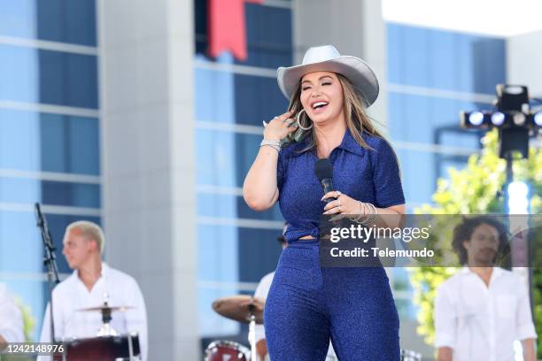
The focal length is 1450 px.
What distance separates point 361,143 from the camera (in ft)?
17.8

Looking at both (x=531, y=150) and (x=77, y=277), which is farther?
(x=531, y=150)

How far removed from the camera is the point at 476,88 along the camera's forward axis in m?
34.2

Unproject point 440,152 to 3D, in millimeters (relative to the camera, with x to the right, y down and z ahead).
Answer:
(3935, -647, 33594)

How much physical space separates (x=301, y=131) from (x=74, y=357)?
500cm

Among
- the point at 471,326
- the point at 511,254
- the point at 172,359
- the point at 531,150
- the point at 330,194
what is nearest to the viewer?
the point at 330,194

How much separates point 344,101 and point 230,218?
933 inches

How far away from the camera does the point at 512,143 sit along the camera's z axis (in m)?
15.0

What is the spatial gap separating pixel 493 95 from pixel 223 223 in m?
8.77

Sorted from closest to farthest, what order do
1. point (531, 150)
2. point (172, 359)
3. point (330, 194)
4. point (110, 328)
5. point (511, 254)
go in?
1. point (330, 194)
2. point (511, 254)
3. point (110, 328)
4. point (172, 359)
5. point (531, 150)

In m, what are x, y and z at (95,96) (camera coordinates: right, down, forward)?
(-3.42, -1.63, 28.16)

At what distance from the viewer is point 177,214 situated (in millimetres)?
26594

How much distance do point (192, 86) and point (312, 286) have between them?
22090mm

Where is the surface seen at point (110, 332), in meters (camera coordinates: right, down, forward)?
(-1.20, 1.14, 10.84)

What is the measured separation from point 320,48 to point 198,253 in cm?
2294

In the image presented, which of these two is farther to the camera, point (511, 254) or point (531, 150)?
point (531, 150)

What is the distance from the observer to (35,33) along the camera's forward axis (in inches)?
1077

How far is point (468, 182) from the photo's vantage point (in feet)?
105

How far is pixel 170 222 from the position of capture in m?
26.6

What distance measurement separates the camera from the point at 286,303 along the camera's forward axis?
5172mm

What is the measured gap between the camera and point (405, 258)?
5230 mm

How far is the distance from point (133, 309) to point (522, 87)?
232 inches

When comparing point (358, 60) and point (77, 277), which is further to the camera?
point (77, 277)
